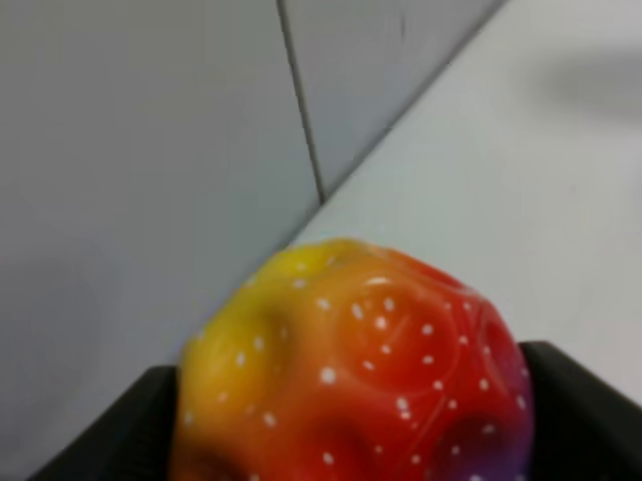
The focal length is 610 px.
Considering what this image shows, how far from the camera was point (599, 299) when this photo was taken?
34.6cm

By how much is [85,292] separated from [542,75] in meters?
0.384

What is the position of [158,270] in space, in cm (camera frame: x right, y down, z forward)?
(-8.1, 1.7, 30.7)

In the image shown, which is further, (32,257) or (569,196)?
(569,196)

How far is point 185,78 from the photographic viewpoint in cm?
27.4

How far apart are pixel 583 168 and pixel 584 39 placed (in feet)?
0.498

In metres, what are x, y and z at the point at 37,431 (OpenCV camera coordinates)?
(-0.128, 0.089, 0.280)

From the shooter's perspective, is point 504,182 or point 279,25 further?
point 504,182

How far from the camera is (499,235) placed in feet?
1.278

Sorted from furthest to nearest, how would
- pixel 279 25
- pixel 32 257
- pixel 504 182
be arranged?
pixel 504 182, pixel 279 25, pixel 32 257

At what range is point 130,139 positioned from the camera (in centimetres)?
26.1

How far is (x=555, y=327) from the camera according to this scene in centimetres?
34.1

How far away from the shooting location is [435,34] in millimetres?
482

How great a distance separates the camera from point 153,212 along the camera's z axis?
0.951 feet

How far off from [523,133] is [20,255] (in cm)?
34.8

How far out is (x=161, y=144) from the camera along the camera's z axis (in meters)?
0.277

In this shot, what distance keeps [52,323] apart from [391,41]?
289 mm

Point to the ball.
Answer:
(351,371)
